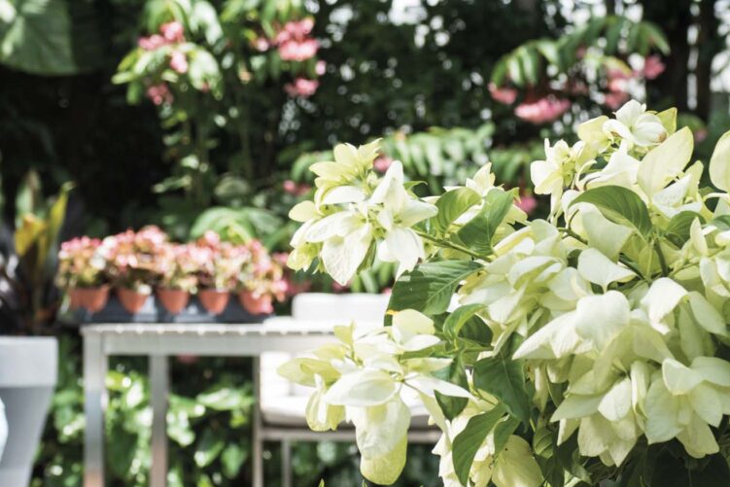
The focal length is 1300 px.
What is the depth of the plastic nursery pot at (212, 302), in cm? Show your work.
Endpoints: (197, 296), (230, 296)
True span ≈ 9.5 cm
Span in pixels = 230 − 197 = 33 px
Depth = focal length × true span / span in pixels = 1300 × 9.5 / 33 = 374.2 cm
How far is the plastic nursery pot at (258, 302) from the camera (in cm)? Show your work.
Endpoints: (238, 300), (273, 307)
True span ≈ 10.3 cm
Span in pixels = √((273 − 238)² + (307 − 300)²) = 36 px
Depth = focal length × true span / span in pixels = 1300 × 10.3 / 36 = 371.9 cm
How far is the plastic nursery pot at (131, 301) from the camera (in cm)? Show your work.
Endpoints: (116, 293), (150, 293)
True span ≈ 10.0 cm
Span in pixels = 150 − 116 = 34 px
Depth = focal length × true span / span in pixels = 1300 × 10.0 / 34 = 382.4 cm
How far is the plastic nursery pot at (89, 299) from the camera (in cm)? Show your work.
Endpoints: (69, 301), (108, 298)
True span ≈ 11.6 cm
Span in pixels = √((108 − 69)² + (301 − 298)²) = 39 px
Depth = focal length × true span / span in pixels = 1300 × 11.6 / 39 = 386.7 cm
